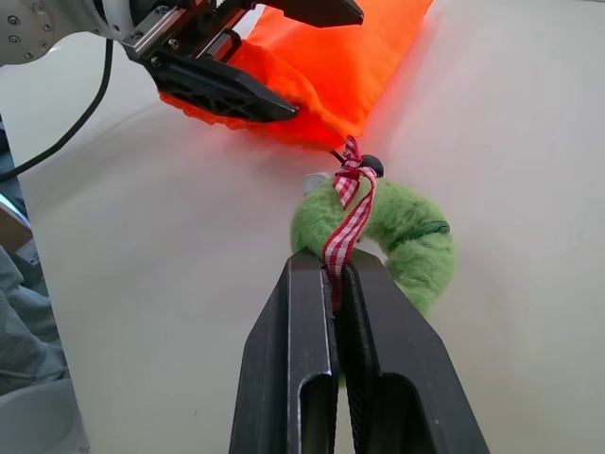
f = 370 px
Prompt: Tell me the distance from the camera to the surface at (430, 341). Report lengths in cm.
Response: About 6.3cm.

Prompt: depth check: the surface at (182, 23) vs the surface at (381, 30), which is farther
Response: The surface at (381, 30).

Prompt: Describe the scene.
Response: A dark gripper reaches over a white table toward a fuzzy green ring with a red and white checked ribbon. Bright orange fabric lies behind it, and part of another robot arm with a black gripper is at the top left.

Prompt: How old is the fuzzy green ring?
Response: The photo can't show its age.

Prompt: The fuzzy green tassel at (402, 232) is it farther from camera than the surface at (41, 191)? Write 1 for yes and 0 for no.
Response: 0

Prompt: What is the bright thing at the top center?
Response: It is a piece of bright orange fabric, possibly a bag.

